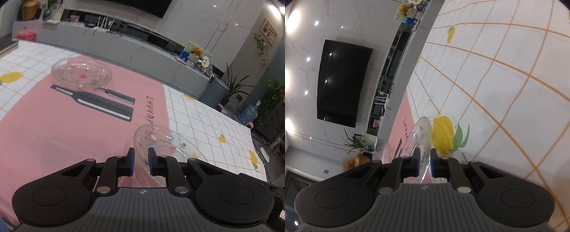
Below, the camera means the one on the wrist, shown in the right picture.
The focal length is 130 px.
<question>quick q: the lemon-print check cloth @ (499, 89) under 5 centimetres from the cam? Return a boolean.</question>
<answer>False</answer>
<question>How far from the camera would you say the spot at pixel (505, 65) is?</question>
<answer>Approximately 10 centimetres</answer>
<question>How far away from the viewer does the spot at pixel (321, 151) sit?</question>
<answer>Approximately 204 centimetres</answer>
<question>How far into the scene is the spot at pixel (528, 94), counting from the camera?</question>
<answer>Approximately 8 centimetres</answer>
<question>I want to know how far the lemon-print check cloth @ (499, 89) is from the spot at pixel (361, 141).</question>
<answer>Approximately 229 centimetres</answer>
<question>Is the spot at pixel (483, 20) nearer to the point the photo was taken from than the spot at pixel (409, 7)? Return a boolean.</question>
<answer>True</answer>
<question>What is the true 3D distance from the spot at pixel (505, 65) to the spot at pixel (409, 7)?</question>
<answer>Approximately 166 centimetres</answer>
